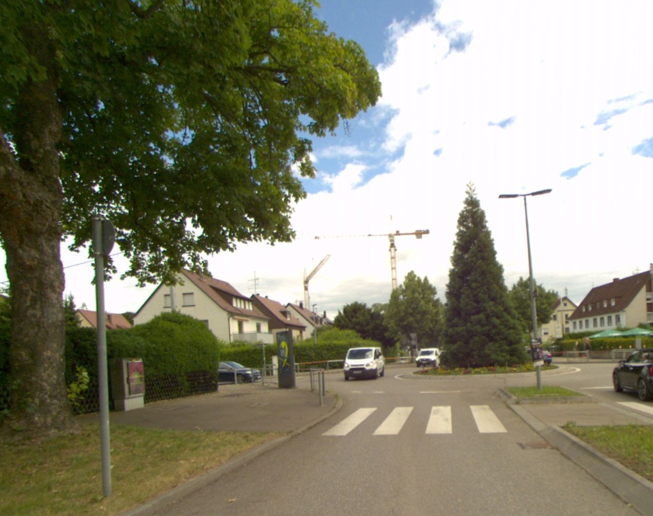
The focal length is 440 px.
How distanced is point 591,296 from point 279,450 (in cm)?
8060

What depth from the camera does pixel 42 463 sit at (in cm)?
631

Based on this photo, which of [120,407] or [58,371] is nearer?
[58,371]

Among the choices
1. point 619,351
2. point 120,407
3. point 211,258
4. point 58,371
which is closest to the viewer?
point 58,371

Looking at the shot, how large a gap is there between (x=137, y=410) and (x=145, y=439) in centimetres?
544

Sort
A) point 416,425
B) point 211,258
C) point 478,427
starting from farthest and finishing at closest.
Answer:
point 211,258
point 416,425
point 478,427

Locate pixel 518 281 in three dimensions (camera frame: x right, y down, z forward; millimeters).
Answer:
(24019, 2542, 52398)

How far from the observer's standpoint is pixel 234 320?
4595 centimetres

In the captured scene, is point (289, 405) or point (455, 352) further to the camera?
point (455, 352)

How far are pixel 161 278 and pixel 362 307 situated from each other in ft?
142

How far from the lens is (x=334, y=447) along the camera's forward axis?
7.46 metres

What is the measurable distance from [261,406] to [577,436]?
942 centimetres

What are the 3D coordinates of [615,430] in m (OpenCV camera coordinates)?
(5.35, 3.09, 6.94)

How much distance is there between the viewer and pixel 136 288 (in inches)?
540

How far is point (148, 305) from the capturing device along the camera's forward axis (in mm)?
48124

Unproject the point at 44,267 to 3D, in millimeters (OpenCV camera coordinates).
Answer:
(-4196, 246, 7756)

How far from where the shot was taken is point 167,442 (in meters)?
7.97

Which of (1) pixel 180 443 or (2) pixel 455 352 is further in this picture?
(2) pixel 455 352

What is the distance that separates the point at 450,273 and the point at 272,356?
1761cm

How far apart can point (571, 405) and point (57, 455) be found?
10.8 metres

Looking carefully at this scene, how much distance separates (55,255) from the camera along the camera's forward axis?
8.17 m

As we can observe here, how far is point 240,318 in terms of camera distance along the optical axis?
47.3 meters

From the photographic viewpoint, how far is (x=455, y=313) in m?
27.1
